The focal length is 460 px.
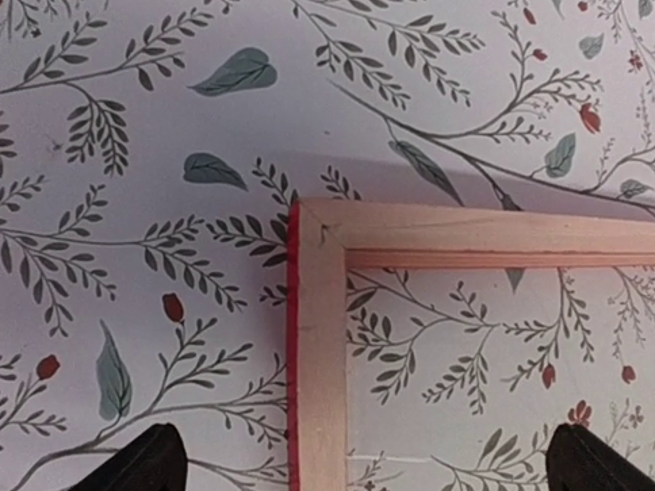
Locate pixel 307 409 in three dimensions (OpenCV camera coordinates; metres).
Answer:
(-0.006, 0.050, 0.135)

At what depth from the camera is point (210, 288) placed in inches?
5.96

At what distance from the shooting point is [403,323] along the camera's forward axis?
0.166m

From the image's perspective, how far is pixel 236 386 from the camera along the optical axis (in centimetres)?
15.0

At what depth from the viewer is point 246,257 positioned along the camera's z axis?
0.156 metres

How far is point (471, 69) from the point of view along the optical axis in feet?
0.617

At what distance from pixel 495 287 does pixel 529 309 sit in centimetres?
2.0

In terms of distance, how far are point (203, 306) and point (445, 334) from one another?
90 millimetres

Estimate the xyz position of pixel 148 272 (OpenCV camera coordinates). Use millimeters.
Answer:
(-60, 9, 147)

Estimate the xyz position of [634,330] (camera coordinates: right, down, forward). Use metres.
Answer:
(0.154, 0.046, 0.196)

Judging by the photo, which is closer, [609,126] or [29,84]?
[29,84]

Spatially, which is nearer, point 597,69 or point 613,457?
point 613,457

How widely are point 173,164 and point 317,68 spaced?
66 mm

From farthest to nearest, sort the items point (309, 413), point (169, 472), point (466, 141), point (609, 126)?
point (609, 126) > point (466, 141) > point (309, 413) > point (169, 472)

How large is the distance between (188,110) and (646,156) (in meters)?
0.236

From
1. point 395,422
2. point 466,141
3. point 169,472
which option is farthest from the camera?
point 466,141

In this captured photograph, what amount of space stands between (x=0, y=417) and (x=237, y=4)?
0.178m

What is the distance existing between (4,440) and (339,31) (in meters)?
0.201

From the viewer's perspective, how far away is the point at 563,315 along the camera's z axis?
0.185 m

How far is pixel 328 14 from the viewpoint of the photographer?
173 millimetres

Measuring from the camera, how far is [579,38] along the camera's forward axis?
211 millimetres

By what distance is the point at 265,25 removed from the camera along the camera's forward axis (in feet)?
0.546
